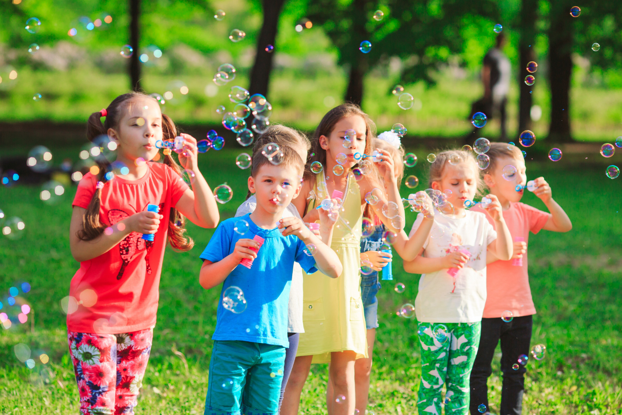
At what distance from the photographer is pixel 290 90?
52687 millimetres

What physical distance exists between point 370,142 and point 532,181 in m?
0.78

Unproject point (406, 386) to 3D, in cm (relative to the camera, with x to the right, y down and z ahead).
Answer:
(58, 108, 747)

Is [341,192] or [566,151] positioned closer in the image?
[341,192]

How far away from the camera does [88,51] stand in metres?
62.8

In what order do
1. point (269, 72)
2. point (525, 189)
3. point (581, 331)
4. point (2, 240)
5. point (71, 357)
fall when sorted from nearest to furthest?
point (71, 357) < point (581, 331) < point (2, 240) < point (525, 189) < point (269, 72)

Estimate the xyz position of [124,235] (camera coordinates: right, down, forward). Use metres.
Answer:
(-0.72, 0.11, 4.80)

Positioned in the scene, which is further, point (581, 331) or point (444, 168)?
point (581, 331)

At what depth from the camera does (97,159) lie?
510cm

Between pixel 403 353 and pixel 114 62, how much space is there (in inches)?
2202

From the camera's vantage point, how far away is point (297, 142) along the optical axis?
17.7 feet

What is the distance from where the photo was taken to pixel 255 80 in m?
26.5

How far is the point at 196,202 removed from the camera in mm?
5367

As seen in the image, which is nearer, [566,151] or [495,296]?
[495,296]

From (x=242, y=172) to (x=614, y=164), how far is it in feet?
25.5

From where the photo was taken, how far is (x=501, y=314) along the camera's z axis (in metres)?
6.02

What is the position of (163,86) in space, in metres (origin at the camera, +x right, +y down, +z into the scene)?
(-6.59, -5.37, 55.12)

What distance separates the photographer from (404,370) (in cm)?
788

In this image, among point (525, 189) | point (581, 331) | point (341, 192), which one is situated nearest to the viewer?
point (341, 192)

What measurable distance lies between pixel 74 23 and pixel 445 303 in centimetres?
241

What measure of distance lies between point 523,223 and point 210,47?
5946 cm

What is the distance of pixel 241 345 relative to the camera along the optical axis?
4727mm

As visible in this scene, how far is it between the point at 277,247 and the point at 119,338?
737 millimetres
